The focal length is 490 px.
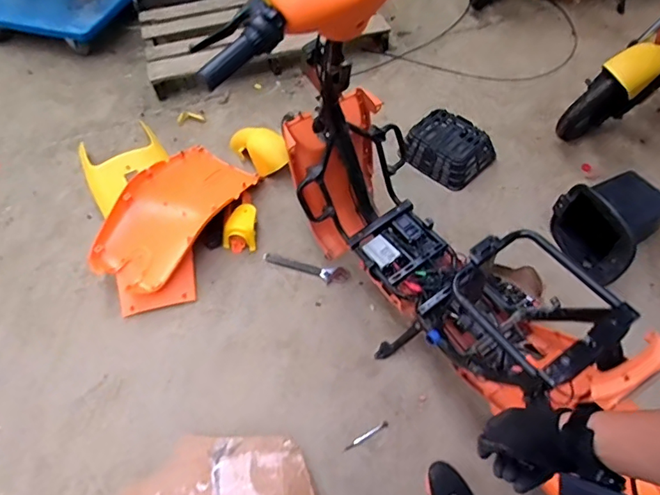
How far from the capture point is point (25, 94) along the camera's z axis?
2.259 meters

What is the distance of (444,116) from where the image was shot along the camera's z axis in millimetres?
1911

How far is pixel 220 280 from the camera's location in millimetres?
1633

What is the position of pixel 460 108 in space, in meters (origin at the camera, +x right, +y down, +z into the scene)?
(0.579, -0.616, 2.169)

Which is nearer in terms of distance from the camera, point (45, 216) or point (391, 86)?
point (45, 216)

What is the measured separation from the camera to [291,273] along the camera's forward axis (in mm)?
1647

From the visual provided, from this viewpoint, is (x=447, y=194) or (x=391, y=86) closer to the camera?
(x=447, y=194)

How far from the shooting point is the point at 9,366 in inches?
57.44

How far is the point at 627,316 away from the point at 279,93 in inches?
69.47

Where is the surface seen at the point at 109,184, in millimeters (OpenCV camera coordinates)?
(-767, -219, 1700)

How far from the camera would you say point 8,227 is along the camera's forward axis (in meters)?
1.791

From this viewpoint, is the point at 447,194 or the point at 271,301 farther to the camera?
the point at 447,194

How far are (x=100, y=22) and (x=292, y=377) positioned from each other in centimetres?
202.6

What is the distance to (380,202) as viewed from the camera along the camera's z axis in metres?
1.623

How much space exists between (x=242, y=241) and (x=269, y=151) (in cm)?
38.8

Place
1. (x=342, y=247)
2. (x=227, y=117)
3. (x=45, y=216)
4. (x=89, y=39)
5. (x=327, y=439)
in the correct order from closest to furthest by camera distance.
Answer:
(x=327, y=439)
(x=342, y=247)
(x=45, y=216)
(x=227, y=117)
(x=89, y=39)

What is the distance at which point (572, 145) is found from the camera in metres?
1.997

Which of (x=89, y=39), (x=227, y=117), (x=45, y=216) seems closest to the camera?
(x=45, y=216)

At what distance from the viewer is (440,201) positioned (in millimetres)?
1830

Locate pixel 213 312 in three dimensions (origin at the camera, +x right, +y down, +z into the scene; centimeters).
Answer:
(-37.1, 20.7, 155.8)

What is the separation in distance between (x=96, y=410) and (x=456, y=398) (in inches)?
39.96

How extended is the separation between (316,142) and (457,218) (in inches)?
27.80

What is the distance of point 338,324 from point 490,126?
45.43 inches
